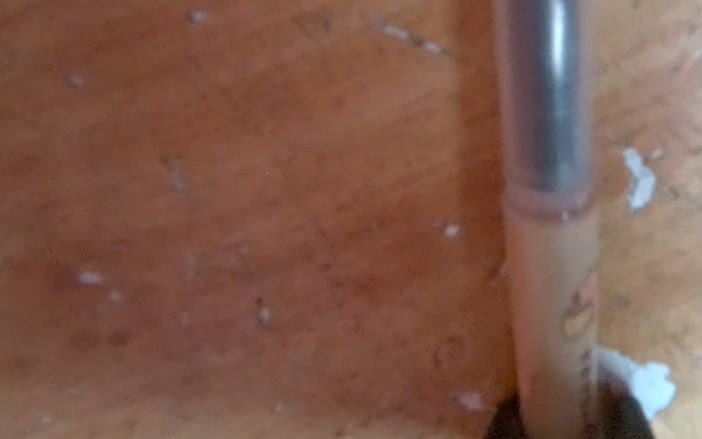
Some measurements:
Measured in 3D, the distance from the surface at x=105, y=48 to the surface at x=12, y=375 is 0.06 m.
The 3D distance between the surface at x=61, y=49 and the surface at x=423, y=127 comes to 0.04 m.
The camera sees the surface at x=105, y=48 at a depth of 0.08 m.
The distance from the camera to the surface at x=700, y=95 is 0.06 m.
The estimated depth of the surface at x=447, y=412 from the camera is 0.10 m.
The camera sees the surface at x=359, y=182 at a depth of 0.08 m.
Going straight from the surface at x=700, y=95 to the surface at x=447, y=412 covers 0.06 m.
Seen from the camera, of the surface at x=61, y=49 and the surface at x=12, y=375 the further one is the surface at x=12, y=375.
